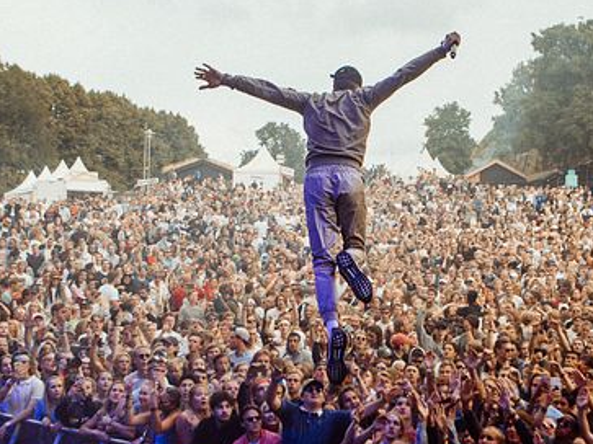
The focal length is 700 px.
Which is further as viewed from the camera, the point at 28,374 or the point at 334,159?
the point at 28,374

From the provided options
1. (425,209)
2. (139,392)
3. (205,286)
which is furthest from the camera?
(425,209)

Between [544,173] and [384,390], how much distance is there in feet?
58.2

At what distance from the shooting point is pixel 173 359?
19.8ft

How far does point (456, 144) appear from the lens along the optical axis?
127ft

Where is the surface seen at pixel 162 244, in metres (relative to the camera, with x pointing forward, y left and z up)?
(12.10, 2.27, -0.38)

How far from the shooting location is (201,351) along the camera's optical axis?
20.7 feet

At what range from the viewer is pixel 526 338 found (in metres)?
6.75

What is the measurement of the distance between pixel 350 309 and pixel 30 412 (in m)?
3.83

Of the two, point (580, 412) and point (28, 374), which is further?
point (28, 374)

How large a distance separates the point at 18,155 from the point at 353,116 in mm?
17483

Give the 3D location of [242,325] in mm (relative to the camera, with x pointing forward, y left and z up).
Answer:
(7668, 581, -1136)

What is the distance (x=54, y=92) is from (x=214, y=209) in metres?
10.2

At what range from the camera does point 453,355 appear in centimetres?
575

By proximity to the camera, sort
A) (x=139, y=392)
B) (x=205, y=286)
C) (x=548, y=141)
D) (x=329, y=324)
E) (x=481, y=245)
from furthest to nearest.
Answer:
(x=548, y=141)
(x=481, y=245)
(x=205, y=286)
(x=139, y=392)
(x=329, y=324)

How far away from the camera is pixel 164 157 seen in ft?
77.0

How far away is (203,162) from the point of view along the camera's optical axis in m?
18.8

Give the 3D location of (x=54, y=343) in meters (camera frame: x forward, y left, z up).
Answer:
(7.01, 2.36, -1.20)

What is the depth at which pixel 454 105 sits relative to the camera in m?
40.4

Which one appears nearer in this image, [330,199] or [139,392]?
[330,199]

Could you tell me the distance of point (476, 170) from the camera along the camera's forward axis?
2693cm

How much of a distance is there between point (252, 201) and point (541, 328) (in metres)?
7.93

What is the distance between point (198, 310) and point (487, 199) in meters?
8.23
